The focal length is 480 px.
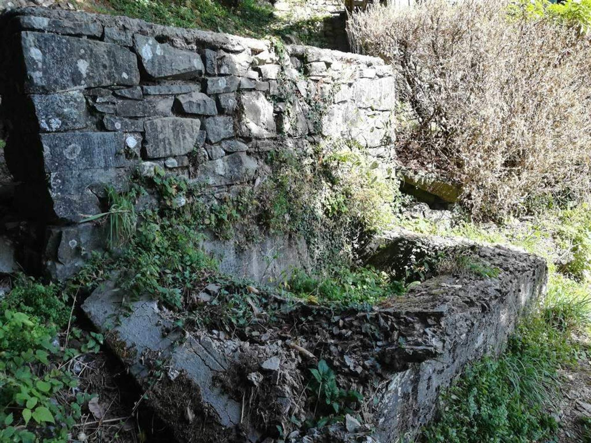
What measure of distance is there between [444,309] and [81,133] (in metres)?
2.59

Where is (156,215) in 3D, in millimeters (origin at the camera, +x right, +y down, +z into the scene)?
(-999, -43, 3434)

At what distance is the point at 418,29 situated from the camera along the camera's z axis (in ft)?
22.3

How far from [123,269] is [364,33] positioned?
577 centimetres

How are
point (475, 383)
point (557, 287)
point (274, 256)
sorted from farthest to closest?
1. point (557, 287)
2. point (274, 256)
3. point (475, 383)

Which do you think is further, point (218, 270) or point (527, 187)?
point (527, 187)

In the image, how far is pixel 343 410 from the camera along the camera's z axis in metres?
2.44

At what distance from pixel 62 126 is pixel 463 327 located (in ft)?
9.53

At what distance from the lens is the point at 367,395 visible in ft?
8.27

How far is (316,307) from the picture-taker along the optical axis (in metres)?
3.01

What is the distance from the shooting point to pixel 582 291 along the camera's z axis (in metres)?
5.36

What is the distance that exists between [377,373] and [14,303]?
205 cm

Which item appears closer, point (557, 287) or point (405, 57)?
point (557, 287)

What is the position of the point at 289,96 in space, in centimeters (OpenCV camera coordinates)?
(-6, -122, 467)

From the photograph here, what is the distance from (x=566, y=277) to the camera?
5.88 meters

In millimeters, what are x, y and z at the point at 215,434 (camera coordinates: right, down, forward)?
(-394, 1043, 2342)

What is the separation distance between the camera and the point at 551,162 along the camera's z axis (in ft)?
21.2

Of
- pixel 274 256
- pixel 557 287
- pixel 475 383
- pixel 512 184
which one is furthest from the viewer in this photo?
pixel 512 184

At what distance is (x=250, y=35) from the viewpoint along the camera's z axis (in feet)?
30.5

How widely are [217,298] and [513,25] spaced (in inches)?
242

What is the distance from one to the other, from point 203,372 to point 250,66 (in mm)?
2745

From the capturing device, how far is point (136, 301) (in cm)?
288

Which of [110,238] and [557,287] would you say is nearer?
[110,238]
